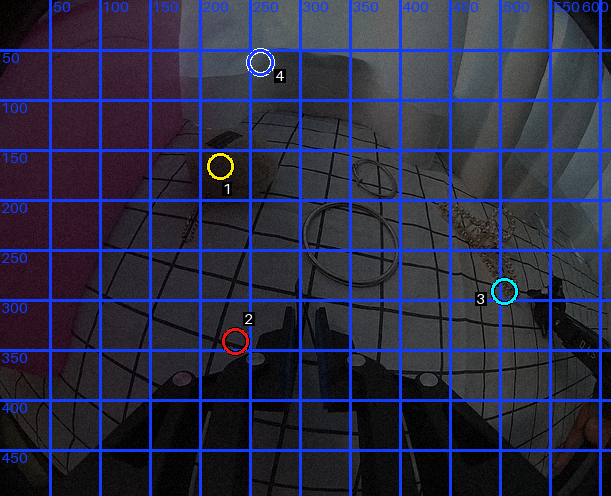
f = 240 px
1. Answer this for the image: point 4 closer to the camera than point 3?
Nope
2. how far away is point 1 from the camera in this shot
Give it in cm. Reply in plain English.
In camera coordinates, point 1 has a depth of 15 cm.
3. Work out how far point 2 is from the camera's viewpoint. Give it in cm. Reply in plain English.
From the viewpoint of this photo, point 2 is 12 cm away.
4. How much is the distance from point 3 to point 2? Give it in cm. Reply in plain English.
Straight-line distance, point 3 to point 2: 23 cm.
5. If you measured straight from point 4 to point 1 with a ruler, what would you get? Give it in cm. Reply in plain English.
The Euclidean distance from point 4 to point 1 measures 18 cm.
